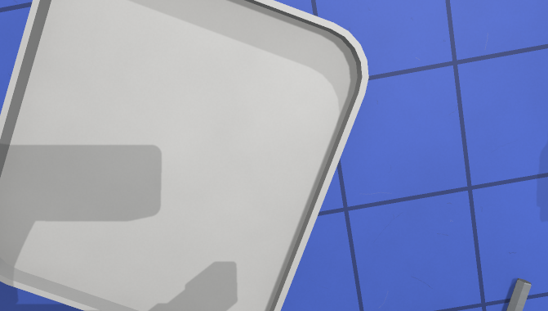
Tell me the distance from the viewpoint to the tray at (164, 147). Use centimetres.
Approximately 20.0 cm

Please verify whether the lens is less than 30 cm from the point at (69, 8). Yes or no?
Yes

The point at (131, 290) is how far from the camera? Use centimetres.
Approximately 20.9 cm

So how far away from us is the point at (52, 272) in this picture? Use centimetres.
Approximately 20.7 cm

